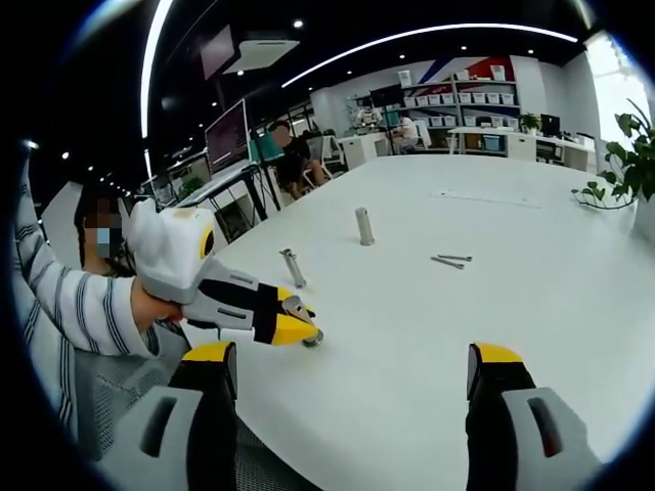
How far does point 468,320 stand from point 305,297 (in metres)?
0.216

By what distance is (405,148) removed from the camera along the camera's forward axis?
11.996ft

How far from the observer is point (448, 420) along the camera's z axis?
12.0 cm

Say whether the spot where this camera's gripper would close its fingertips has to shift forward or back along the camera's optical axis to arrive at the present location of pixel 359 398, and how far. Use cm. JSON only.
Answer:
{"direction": "forward", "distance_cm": 3.7}

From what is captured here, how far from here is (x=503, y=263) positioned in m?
0.248

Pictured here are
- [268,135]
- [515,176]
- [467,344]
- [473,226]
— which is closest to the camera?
[467,344]

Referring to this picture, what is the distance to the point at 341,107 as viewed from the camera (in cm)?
498.3

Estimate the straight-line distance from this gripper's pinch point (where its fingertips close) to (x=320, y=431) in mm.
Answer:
100

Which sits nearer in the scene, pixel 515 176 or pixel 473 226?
pixel 473 226

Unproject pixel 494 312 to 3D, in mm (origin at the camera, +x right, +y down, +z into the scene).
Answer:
(173, 71, 193)

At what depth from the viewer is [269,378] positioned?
19.7cm

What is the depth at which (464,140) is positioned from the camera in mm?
3692

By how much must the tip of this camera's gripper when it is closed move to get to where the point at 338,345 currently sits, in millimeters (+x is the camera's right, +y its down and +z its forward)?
(-8, 42, 96)

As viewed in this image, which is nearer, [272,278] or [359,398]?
[359,398]

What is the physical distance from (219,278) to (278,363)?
4.48 inches

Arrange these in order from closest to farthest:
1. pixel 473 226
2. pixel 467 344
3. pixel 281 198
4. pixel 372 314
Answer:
pixel 467 344, pixel 372 314, pixel 473 226, pixel 281 198

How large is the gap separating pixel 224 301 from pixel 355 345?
0.140m

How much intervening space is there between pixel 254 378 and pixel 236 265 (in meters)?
0.297

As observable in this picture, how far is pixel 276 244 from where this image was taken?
475 mm

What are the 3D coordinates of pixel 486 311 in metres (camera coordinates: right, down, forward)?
(0.163, 0.070, 0.198)

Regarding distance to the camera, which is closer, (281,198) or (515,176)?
(515,176)

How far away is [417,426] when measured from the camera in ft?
0.412

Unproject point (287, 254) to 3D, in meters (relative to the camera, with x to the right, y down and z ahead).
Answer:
(-0.075, 0.006, 0.293)

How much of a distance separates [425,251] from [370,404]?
0.240 m

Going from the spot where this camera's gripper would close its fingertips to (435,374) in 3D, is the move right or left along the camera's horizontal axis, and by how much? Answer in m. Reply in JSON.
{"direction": "right", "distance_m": 0.082}

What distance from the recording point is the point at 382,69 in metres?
3.893

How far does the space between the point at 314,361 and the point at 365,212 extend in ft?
0.793
